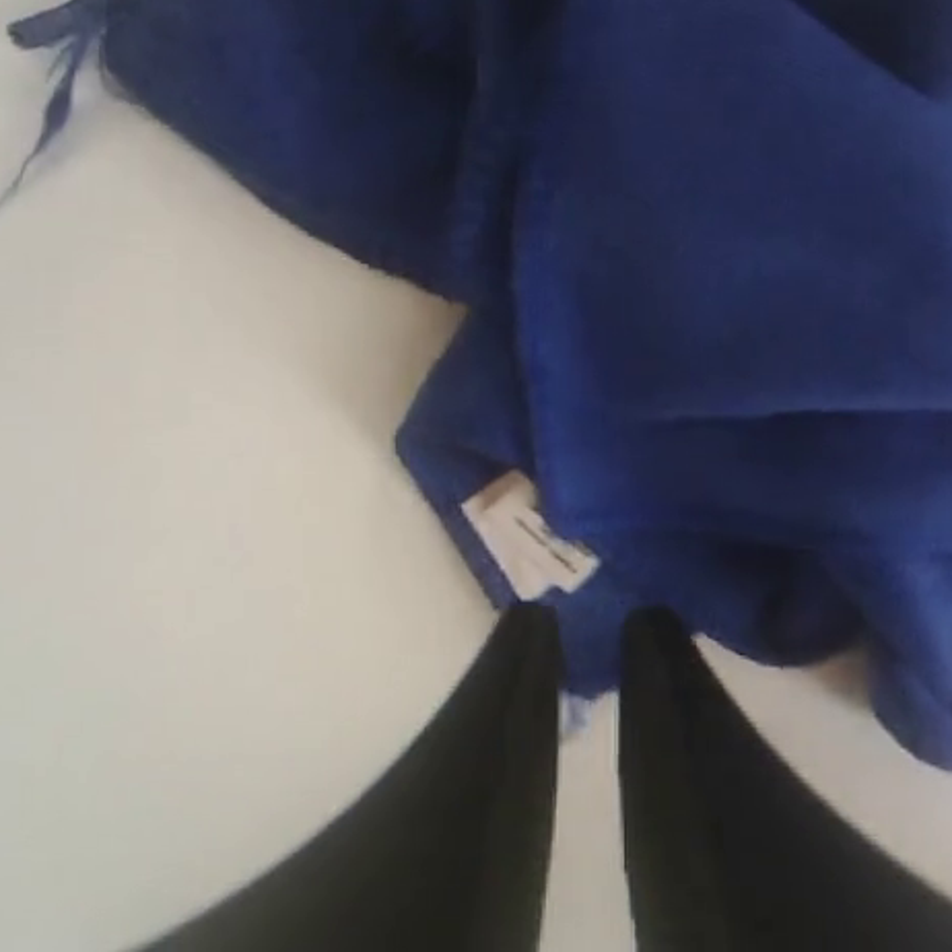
Does the blue towel at (817, 273) lie left or right of the jaws?

Right.

how far ahead of the gripper tips is the blue towel at (817, 273) along its axis

5.7 centimeters.

Vertically, in the gripper's view, how far is the blue towel at (817, 273) from the jaws' center line?

3.6 centimeters up.

